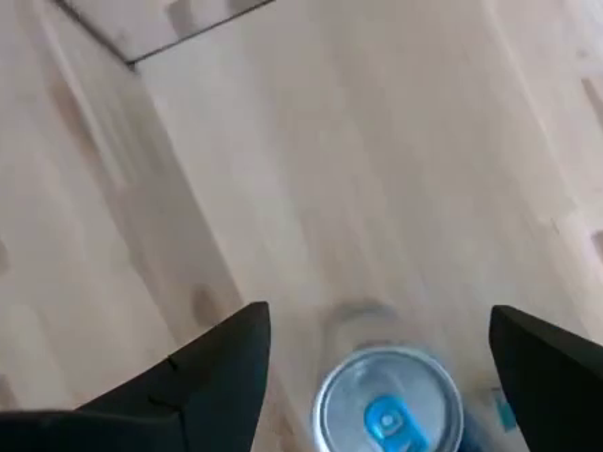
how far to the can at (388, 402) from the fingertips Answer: 5.7 centimetres
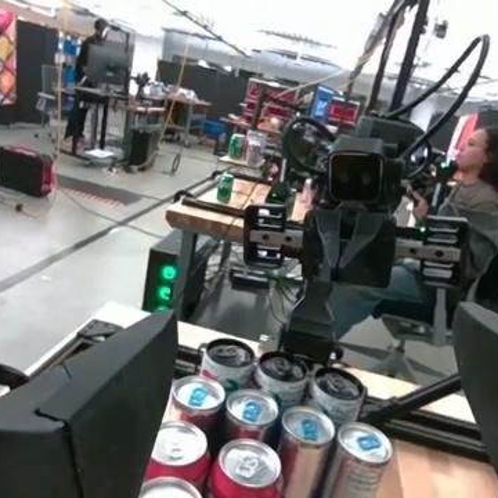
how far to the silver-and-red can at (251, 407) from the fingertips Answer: 35.8 centimetres
